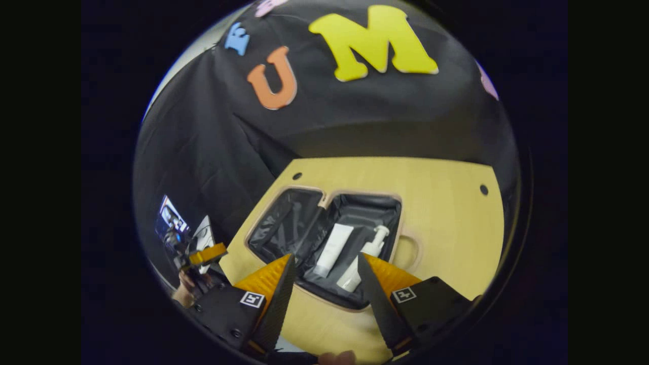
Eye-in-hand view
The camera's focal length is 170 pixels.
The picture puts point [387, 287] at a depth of 83 millimetres.
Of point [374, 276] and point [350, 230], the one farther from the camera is point [350, 230].
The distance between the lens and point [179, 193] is 746 millimetres.
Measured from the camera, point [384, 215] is 423 millimetres away.
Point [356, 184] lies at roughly 554 millimetres from the camera.
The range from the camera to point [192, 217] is 846 millimetres.
